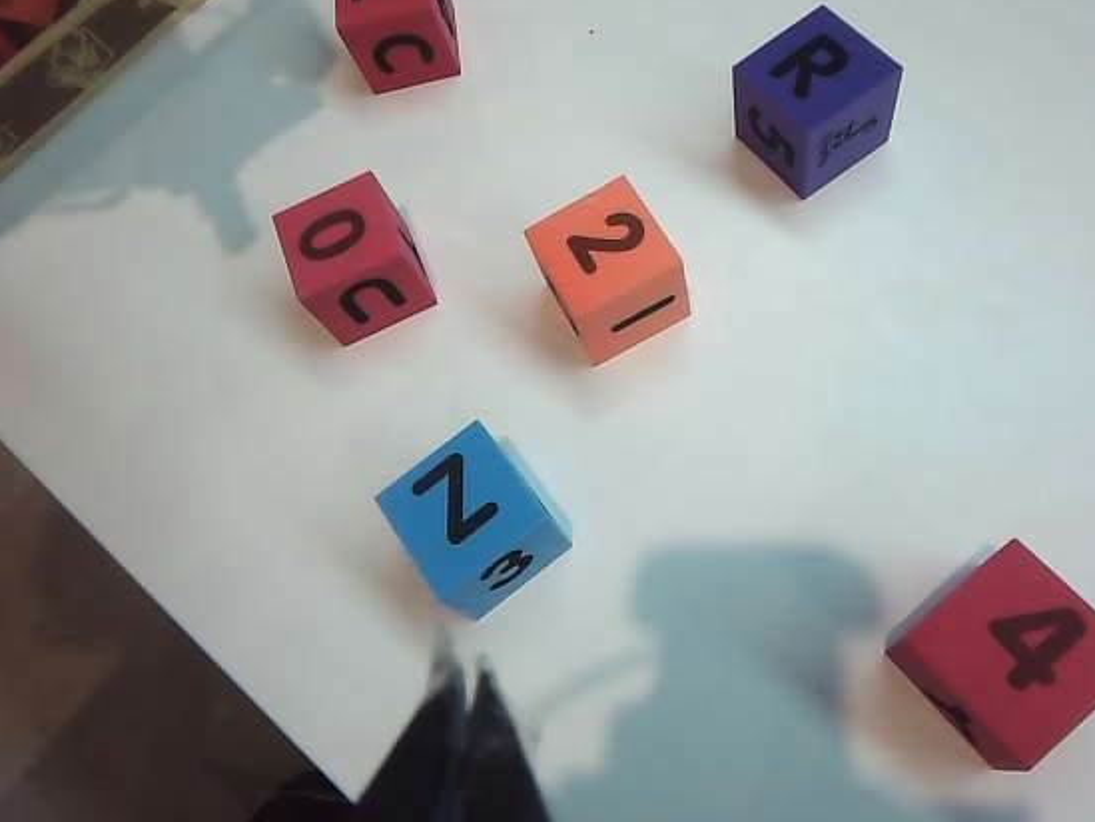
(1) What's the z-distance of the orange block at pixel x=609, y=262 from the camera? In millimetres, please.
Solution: 371 millimetres
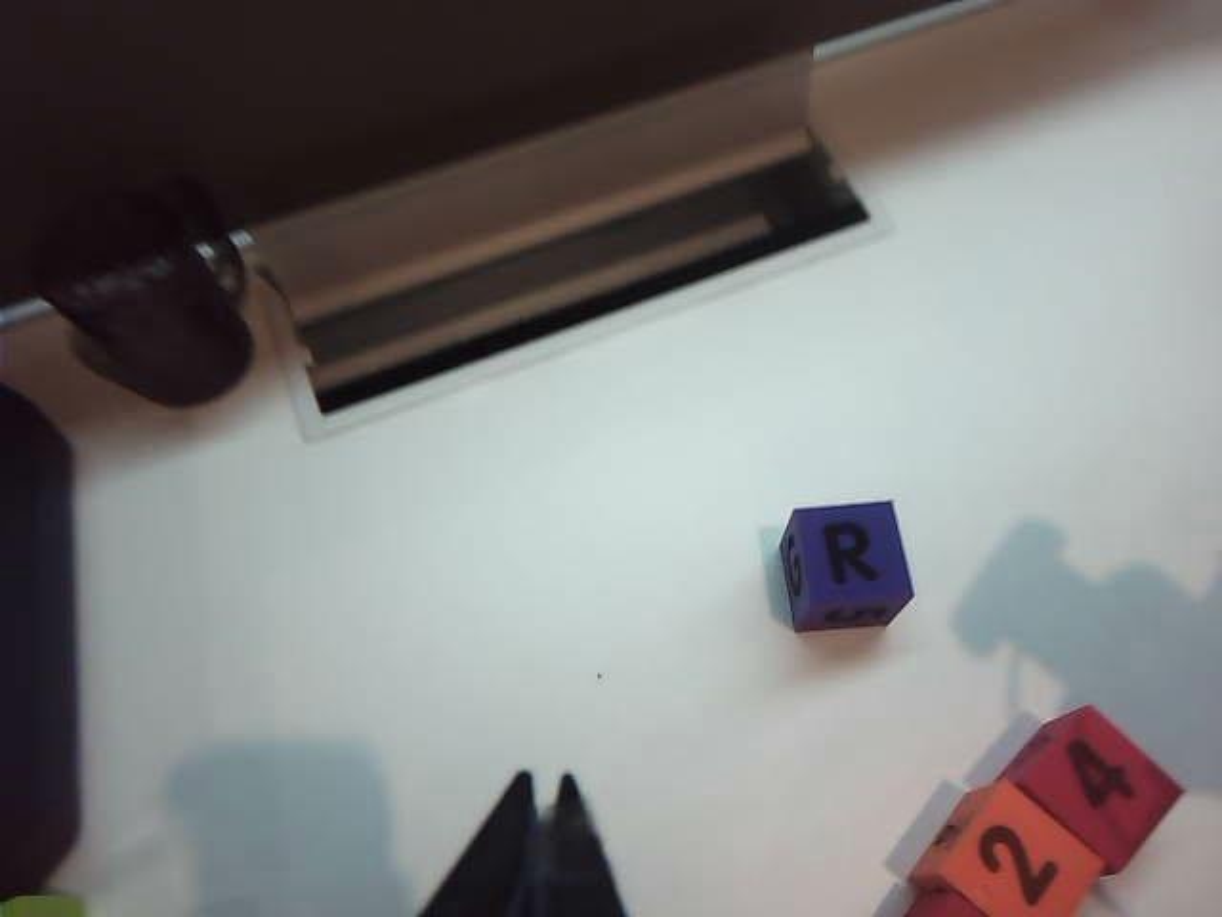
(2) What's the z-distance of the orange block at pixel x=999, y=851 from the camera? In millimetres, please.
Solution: 367 millimetres
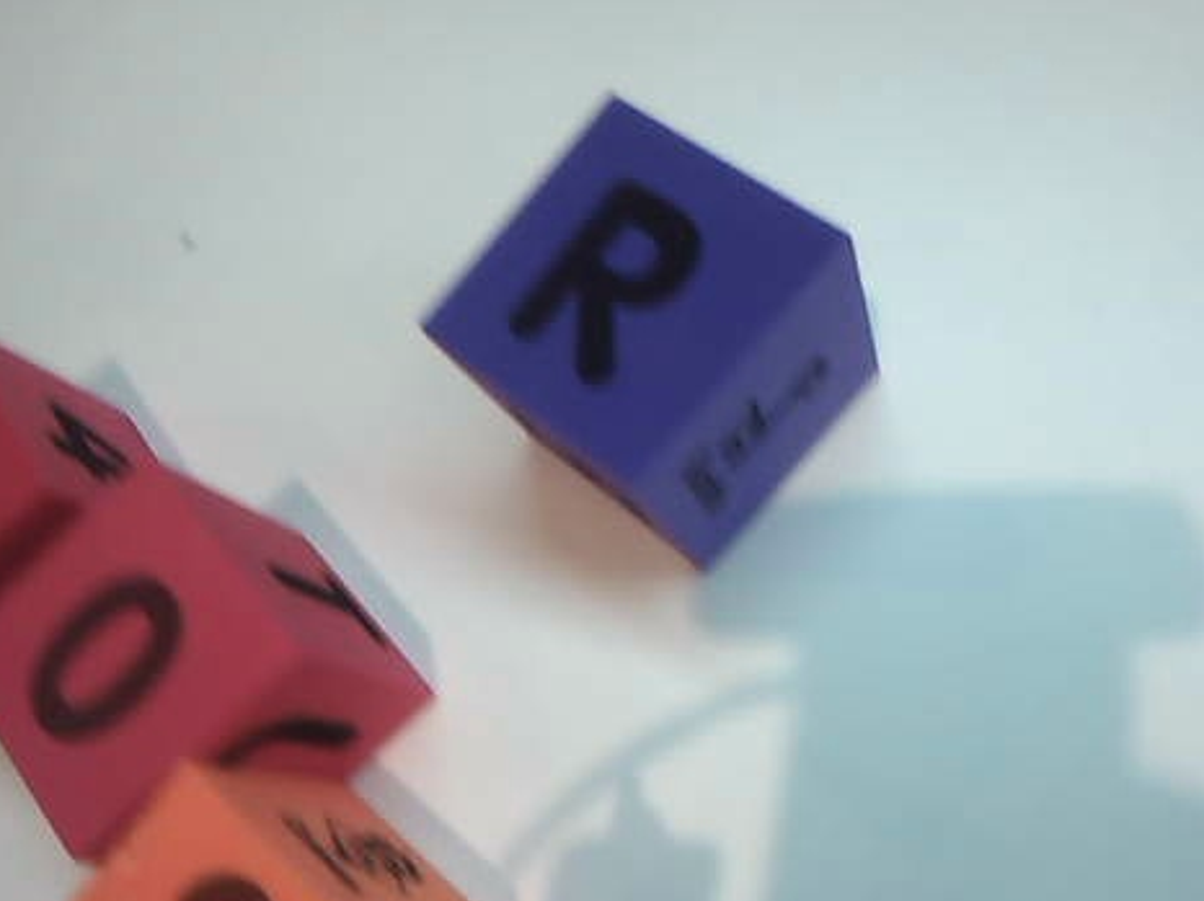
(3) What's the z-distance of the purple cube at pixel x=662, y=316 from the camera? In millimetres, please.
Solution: 179 millimetres
